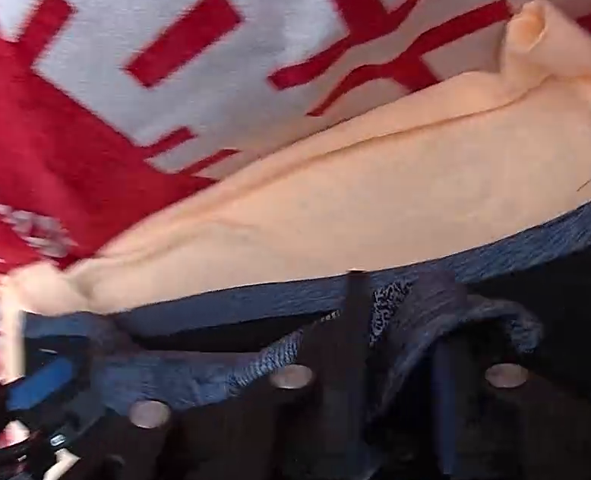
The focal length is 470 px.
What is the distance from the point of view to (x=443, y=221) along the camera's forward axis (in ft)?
0.719

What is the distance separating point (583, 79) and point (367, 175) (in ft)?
0.401

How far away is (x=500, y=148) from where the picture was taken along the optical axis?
0.199 m

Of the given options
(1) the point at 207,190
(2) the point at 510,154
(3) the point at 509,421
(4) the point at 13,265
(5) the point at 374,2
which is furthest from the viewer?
(4) the point at 13,265

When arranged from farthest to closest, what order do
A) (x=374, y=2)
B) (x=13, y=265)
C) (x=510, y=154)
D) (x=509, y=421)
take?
(x=13, y=265)
(x=510, y=154)
(x=374, y=2)
(x=509, y=421)

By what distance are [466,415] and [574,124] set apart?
0.159m

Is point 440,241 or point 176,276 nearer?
point 440,241

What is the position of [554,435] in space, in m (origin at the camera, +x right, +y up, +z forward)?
(0.039, -0.033, 0.062)

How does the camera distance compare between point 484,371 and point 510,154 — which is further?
point 510,154

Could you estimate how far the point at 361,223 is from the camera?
0.815ft

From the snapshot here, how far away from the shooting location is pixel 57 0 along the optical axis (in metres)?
0.171

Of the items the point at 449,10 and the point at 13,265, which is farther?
the point at 13,265

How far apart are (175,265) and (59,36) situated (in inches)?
8.29

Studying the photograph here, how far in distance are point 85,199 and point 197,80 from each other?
18.4 cm

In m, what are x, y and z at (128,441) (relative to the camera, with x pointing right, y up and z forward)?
(-0.030, -0.035, 0.073)

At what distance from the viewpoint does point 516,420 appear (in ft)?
0.228

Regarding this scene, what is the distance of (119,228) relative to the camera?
39.6cm

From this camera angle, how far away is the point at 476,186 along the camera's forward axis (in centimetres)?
20.9

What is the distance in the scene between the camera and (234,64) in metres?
0.198

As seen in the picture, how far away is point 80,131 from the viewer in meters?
0.258

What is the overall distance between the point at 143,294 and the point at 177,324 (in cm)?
8.8

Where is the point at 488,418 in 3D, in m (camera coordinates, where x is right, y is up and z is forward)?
(0.033, -0.033, 0.075)
